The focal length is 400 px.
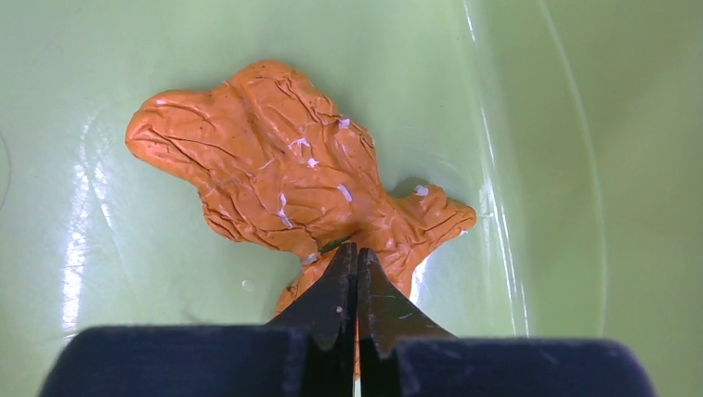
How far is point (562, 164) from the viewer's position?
0.143m

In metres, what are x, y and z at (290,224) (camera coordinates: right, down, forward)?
(-0.021, 0.009, 0.139)

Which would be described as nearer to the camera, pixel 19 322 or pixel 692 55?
pixel 692 55

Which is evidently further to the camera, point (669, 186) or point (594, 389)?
point (669, 186)

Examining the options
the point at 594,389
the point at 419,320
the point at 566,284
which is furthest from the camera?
the point at 566,284

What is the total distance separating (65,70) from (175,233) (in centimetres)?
6.8

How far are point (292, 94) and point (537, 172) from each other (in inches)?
3.84

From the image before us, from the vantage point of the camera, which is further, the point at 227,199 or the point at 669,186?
the point at 227,199

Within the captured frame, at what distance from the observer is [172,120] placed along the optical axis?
13.3 cm

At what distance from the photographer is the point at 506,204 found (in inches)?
6.67

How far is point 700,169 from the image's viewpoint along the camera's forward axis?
10.2 cm

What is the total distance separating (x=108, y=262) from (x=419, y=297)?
12.4 cm

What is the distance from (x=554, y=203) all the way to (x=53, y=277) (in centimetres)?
19.3

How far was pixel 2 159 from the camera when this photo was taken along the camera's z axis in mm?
141

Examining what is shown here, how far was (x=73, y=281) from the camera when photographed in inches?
5.97

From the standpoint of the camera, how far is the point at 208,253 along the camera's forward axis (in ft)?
0.519

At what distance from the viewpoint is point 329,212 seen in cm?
13.8

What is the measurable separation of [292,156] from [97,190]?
75 mm

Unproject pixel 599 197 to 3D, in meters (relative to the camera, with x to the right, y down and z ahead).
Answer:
(0.083, 0.000, 0.132)

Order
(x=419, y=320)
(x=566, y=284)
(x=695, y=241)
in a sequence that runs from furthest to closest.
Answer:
(x=566, y=284), (x=695, y=241), (x=419, y=320)

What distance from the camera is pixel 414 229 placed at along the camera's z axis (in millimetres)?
148

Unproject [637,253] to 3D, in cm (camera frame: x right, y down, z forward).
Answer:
(9.1, 1.8, 12.5)

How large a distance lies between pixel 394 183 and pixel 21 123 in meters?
0.136
